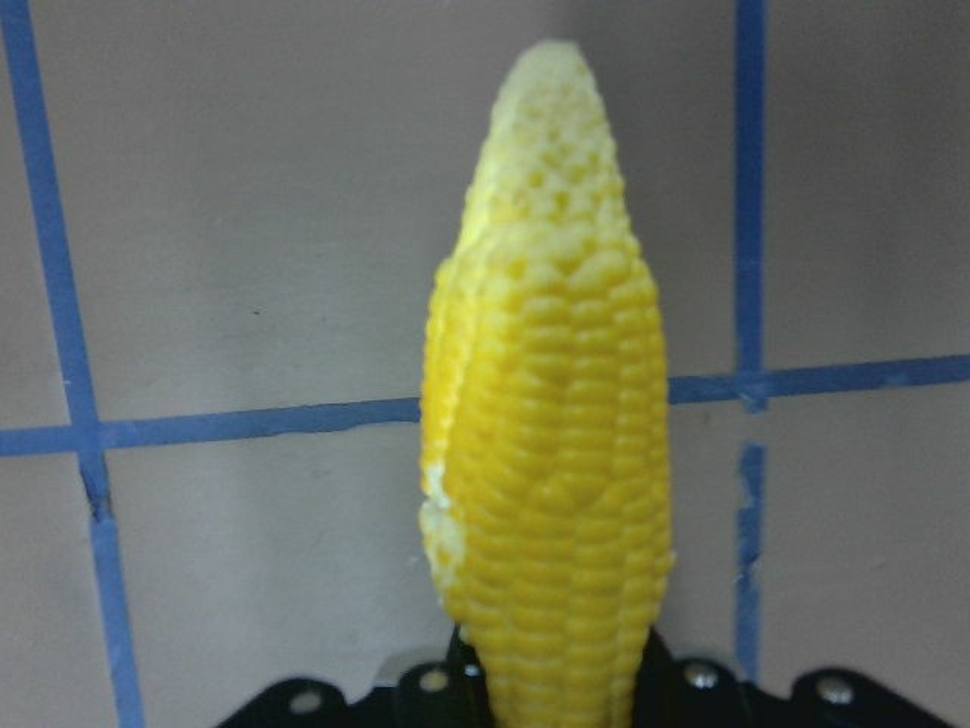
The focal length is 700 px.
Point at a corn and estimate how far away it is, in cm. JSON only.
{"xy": [547, 463], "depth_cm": 11.2}
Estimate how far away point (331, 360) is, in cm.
24.8
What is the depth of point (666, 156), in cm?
23.8
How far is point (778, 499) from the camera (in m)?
0.262
